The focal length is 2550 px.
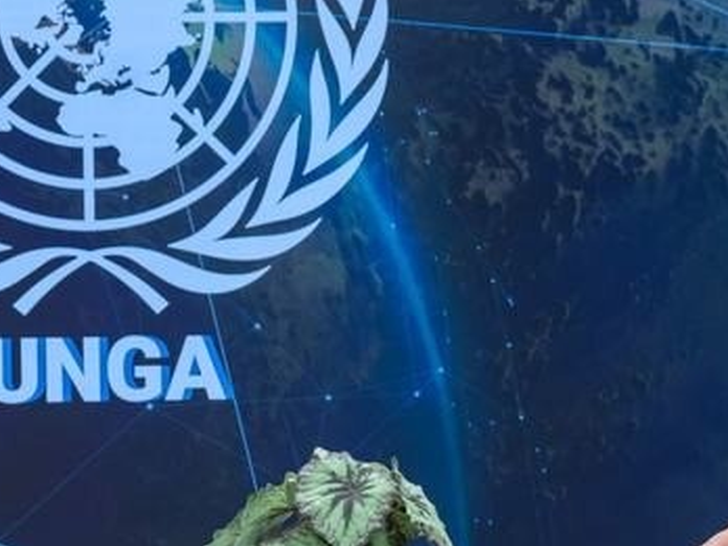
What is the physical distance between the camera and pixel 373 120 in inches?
198

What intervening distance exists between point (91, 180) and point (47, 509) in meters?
0.64

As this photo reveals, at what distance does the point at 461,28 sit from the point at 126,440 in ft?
3.42

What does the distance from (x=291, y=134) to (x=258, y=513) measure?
6.48ft

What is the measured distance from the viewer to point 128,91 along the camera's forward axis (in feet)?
16.3

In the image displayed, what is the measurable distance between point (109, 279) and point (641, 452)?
1.09m

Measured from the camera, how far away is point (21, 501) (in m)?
4.91

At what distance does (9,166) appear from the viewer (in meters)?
4.94

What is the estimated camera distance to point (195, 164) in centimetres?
498

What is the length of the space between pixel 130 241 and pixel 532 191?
795 millimetres

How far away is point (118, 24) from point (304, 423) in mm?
860

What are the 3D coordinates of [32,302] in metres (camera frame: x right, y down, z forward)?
(-0.65, 0.06, 4.94)

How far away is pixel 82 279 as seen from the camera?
495 centimetres

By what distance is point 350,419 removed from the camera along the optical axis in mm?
4997

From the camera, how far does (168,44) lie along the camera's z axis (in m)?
4.99

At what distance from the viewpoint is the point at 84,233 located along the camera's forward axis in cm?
495

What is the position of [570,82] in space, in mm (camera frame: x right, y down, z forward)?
(404, -374, 5082)

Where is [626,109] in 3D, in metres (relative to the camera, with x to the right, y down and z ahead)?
(0.52, -0.32, 5.10)
